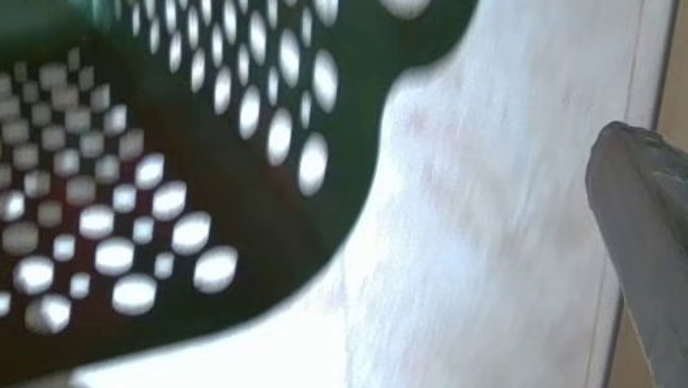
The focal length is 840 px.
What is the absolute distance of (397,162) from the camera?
779mm

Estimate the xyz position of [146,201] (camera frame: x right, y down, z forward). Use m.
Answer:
(-0.102, 0.003, 0.426)

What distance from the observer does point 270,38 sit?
0.40 m

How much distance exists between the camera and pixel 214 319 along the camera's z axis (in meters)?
0.37

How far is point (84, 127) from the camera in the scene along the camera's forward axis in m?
0.47

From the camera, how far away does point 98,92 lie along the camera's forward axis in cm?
50.5

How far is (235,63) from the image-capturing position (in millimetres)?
432

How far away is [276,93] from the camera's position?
0.41 meters

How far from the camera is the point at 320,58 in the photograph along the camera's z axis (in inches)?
14.43

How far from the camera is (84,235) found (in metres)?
0.41

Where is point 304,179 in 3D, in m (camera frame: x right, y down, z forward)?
(-0.020, -0.007, 0.395)
